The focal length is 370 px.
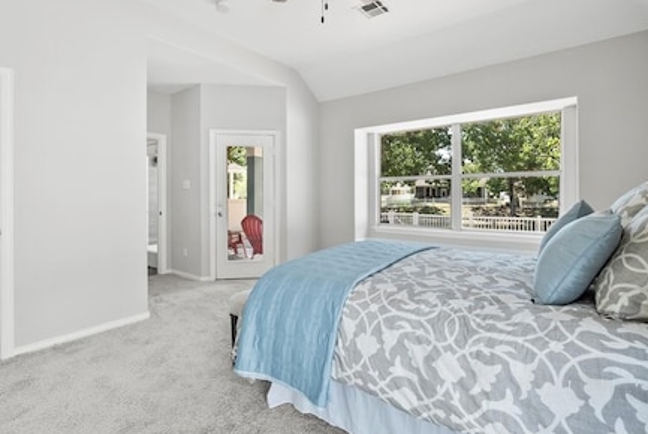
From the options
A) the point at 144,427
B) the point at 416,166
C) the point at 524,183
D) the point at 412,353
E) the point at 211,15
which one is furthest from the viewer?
the point at 416,166

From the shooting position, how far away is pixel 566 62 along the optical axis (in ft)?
11.0

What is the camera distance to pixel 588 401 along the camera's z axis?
3.49 ft

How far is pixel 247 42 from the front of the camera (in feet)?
13.0

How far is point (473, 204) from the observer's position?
14.4 ft

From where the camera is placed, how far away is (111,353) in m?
2.60

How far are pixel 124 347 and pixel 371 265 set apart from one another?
197 cm

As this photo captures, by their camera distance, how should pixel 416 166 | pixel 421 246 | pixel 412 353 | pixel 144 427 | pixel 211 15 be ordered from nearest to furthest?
pixel 412 353, pixel 144 427, pixel 421 246, pixel 211 15, pixel 416 166

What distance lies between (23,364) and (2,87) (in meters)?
1.87

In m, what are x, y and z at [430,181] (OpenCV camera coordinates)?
(1.38, -0.48, 4.72)

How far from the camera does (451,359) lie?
4.24ft

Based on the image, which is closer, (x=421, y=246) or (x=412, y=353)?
(x=412, y=353)

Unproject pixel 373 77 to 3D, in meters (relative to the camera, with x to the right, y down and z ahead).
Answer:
(0.61, -1.75, 4.43)

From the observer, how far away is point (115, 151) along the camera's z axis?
3.06 meters

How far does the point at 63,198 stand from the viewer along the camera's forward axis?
110 inches

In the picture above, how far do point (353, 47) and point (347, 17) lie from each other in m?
0.67

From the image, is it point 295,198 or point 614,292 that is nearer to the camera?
point 614,292

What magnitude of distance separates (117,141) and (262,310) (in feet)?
7.20

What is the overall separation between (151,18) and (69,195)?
5.67 ft

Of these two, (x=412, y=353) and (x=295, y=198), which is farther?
(x=295, y=198)

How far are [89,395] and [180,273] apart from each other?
3.17 metres

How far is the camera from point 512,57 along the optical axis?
3582 mm

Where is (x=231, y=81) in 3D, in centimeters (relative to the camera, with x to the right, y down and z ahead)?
(-117, -172, 450)
